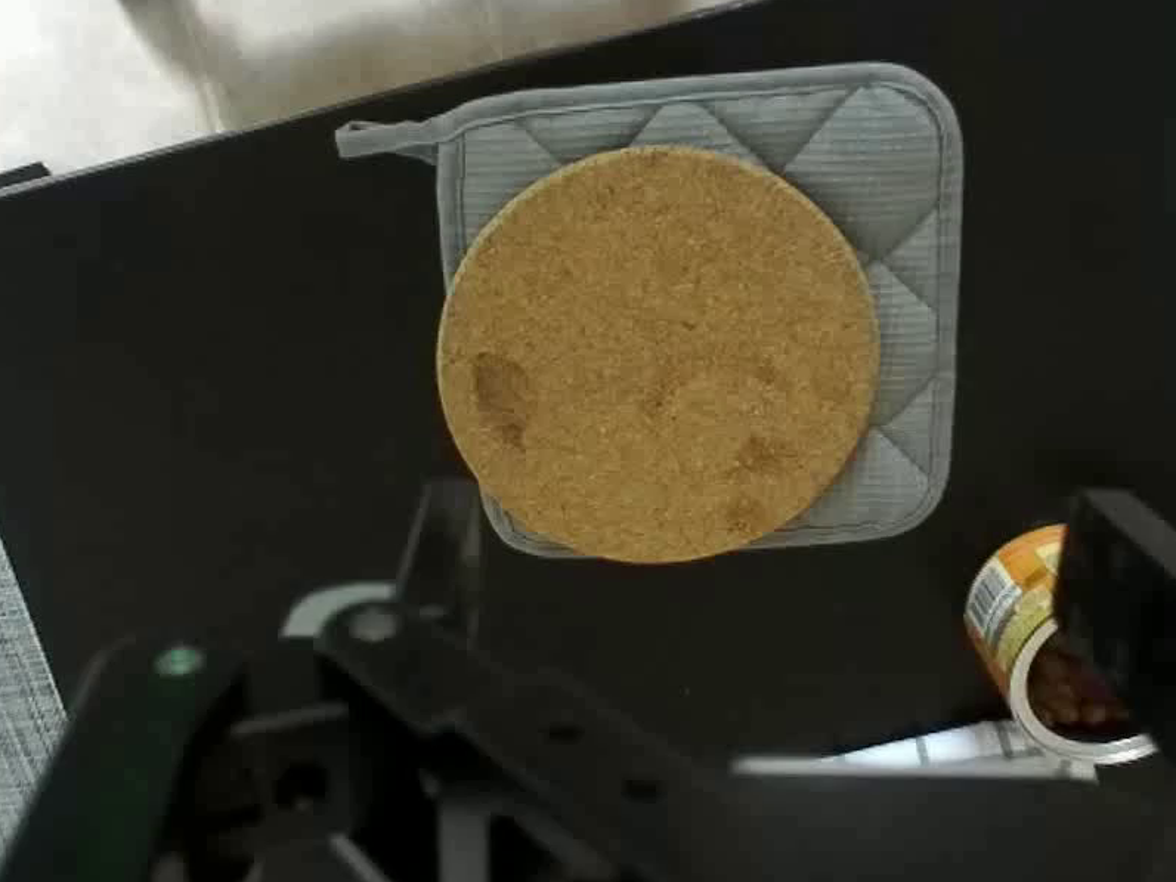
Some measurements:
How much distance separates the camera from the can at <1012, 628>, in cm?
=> 45.9
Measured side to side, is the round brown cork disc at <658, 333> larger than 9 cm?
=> yes
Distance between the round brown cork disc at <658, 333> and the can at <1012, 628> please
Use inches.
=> 7.7
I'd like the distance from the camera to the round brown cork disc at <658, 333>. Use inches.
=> 17.4
